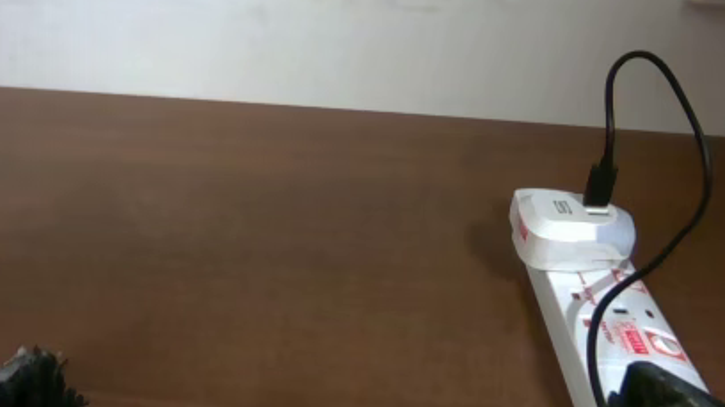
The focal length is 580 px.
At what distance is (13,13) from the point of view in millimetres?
564

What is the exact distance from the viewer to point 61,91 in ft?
1.981

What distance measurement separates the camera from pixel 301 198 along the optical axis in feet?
1.521

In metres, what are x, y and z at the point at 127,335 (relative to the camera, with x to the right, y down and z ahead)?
(-0.133, 0.074, 0.324)

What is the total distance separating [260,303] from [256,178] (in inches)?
6.04

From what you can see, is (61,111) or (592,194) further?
(61,111)

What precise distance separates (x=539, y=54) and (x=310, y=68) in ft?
0.779

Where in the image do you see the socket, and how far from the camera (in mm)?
(590, 299), 342 mm

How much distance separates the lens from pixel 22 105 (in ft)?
1.870

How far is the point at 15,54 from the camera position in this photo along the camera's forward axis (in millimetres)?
587

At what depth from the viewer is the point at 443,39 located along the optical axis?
1.913 ft

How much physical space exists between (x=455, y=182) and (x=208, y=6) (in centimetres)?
30.0

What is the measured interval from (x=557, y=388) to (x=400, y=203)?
194 mm

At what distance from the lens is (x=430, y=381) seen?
1.039 feet

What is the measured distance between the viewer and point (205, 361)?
0.313 meters

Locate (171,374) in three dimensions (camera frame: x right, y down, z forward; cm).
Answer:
(-10.1, 8.9, 30.4)

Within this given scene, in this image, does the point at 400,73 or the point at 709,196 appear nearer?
the point at 709,196

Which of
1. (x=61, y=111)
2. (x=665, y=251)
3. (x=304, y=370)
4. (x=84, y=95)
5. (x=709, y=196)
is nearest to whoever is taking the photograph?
(x=304, y=370)
